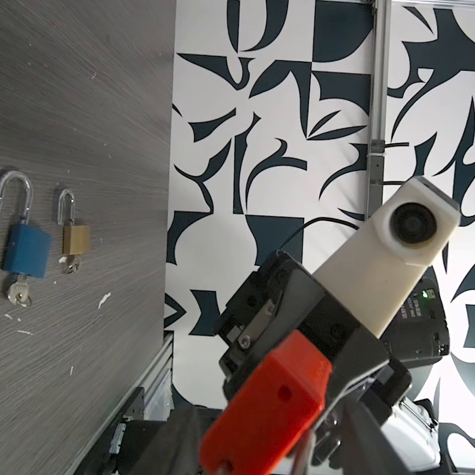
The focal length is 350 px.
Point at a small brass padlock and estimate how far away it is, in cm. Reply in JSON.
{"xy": [74, 231], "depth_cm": 35.0}
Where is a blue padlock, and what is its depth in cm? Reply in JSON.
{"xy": [29, 243], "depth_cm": 27.6}
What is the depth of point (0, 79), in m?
0.25
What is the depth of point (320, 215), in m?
0.80
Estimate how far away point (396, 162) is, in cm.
79.5
